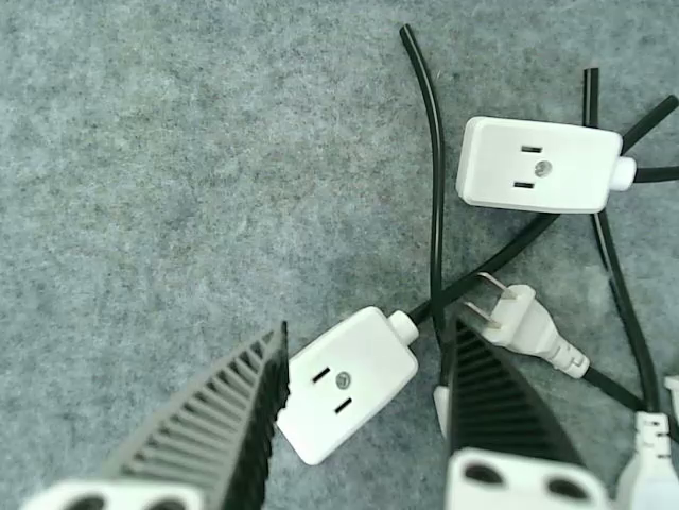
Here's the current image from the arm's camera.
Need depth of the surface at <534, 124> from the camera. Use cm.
Roughly 15.8 centimetres from the viewpoint.
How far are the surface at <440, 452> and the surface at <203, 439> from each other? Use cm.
Roughly 11.4 centimetres.
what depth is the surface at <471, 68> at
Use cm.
Close to 18.8 centimetres.
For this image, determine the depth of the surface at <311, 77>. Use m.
Roughly 0.186 metres from the viewpoint.
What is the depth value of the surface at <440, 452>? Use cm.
Maybe 17.2 centimetres.
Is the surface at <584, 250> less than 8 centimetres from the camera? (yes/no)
no
